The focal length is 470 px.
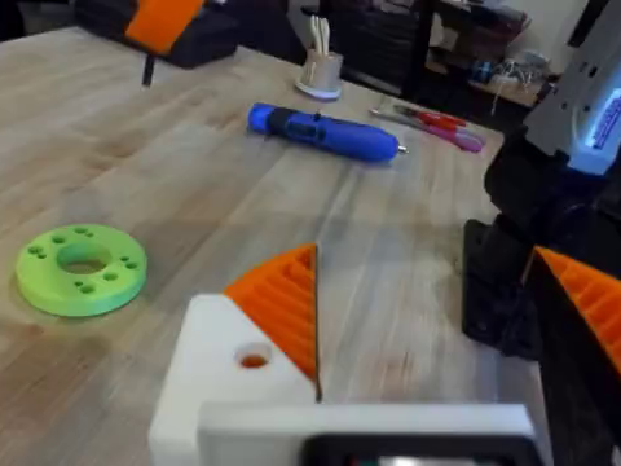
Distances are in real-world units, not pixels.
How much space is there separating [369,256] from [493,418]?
1.299ft

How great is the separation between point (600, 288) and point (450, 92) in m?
2.007

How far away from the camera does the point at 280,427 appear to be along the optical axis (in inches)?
3.41

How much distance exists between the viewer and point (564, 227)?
398mm

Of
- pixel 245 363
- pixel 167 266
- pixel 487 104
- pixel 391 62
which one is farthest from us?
pixel 487 104

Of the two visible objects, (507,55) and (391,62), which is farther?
(507,55)

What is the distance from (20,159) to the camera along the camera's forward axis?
1.557 feet

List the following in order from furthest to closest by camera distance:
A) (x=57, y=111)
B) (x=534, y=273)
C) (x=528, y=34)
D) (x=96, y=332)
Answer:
(x=528, y=34) → (x=57, y=111) → (x=96, y=332) → (x=534, y=273)

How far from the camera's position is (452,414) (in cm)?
8.6

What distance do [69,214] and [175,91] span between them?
0.340m

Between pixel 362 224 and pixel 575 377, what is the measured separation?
1.308ft

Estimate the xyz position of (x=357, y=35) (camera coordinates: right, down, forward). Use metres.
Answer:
(0.176, -0.734, 1.761)

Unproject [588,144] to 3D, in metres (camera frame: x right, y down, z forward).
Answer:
(0.214, -0.068, 0.364)

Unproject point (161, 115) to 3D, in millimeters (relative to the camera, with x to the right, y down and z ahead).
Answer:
(-197, -154, 625)

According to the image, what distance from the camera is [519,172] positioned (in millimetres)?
411

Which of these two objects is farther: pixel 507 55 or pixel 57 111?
pixel 507 55

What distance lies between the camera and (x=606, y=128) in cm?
35.8

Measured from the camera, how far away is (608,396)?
112mm

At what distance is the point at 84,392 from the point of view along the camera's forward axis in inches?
11.54

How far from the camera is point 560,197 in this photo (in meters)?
0.390

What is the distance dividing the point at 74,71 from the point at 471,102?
170.1cm

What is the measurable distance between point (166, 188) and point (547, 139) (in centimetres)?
36.4

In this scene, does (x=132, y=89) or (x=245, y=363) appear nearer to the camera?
(x=245, y=363)
